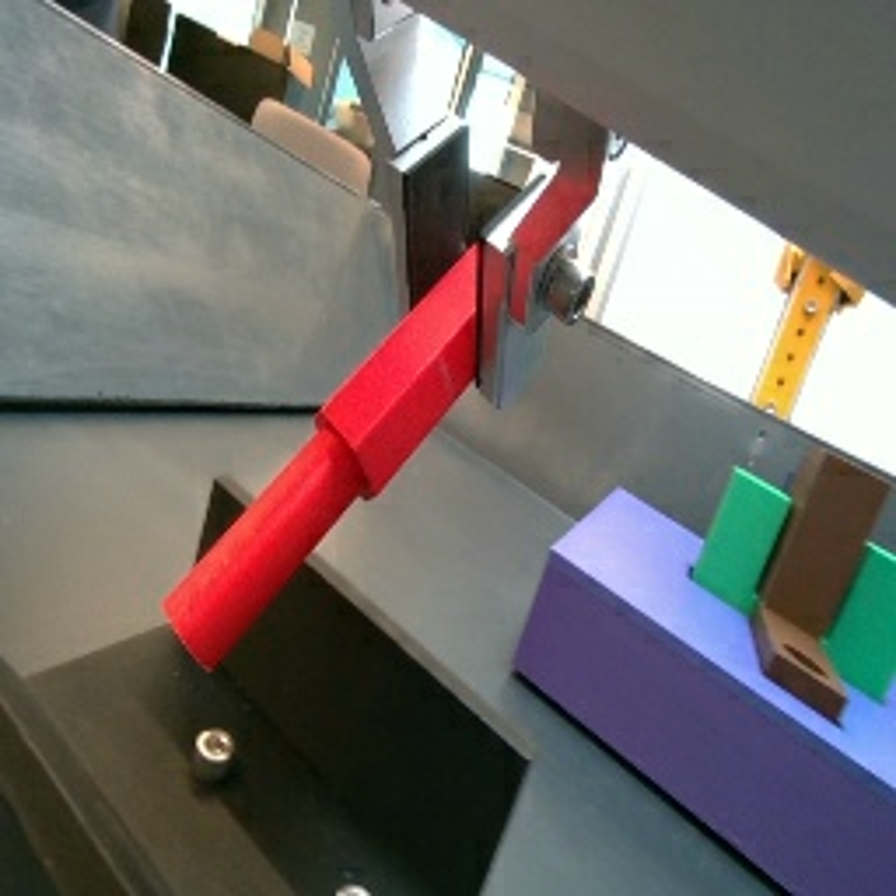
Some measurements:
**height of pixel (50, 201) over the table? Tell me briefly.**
Its height is 2.7 in.

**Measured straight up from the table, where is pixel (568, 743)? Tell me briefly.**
Its height is 0.0 in.

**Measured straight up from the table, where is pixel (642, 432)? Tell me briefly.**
It's 3.4 in up.

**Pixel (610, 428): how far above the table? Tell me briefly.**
Its height is 3.0 in.

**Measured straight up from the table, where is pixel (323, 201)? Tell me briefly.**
Its height is 4.9 in.

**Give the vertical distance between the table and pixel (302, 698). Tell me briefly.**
It's 0.8 in up.

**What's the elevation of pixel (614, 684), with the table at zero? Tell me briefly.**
Its height is 1.0 in.

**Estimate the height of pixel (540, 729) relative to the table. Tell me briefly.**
It's 0.0 in up.

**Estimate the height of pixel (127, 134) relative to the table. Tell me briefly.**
Its height is 4.2 in.

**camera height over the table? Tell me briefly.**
It's 4.9 in up.

